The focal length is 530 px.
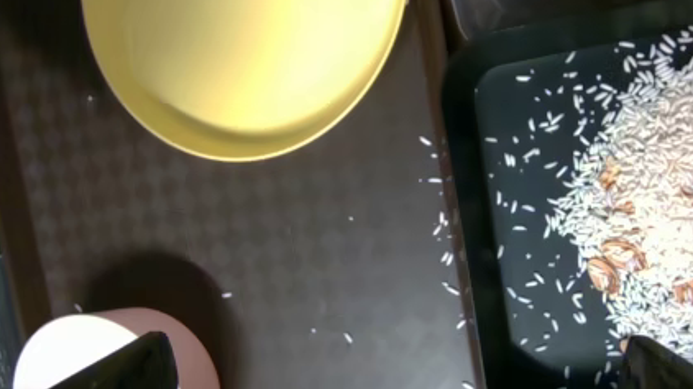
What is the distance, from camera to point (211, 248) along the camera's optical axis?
0.318 meters

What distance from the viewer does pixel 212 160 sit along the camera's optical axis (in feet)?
1.017

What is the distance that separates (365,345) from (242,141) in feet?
0.425

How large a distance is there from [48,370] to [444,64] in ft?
0.936

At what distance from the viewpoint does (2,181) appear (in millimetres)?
356

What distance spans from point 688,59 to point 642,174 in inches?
2.11

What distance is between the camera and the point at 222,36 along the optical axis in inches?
11.60

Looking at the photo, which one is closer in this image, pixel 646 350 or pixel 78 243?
pixel 646 350

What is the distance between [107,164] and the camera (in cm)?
33.5

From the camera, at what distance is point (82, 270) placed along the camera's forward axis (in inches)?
13.87

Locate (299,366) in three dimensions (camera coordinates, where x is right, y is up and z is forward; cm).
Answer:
(-2.6, -9.8, 30.7)

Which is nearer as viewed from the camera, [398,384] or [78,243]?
[398,384]

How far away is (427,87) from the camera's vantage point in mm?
261

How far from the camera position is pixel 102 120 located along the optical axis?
1.091 ft

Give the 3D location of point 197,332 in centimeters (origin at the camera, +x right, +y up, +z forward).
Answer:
(-8.8, -8.3, 32.9)

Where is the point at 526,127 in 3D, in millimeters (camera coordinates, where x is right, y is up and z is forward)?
(86, 32, 248)

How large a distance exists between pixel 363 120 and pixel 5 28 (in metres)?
0.242

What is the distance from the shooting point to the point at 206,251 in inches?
12.58

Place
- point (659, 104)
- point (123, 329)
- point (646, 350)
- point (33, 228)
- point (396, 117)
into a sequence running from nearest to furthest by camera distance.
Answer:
1. point (646, 350)
2. point (659, 104)
3. point (396, 117)
4. point (123, 329)
5. point (33, 228)

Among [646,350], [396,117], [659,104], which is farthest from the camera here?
[396,117]

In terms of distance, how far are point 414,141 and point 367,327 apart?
0.340 feet

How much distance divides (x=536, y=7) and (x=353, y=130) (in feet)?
0.350

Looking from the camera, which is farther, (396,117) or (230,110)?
(230,110)
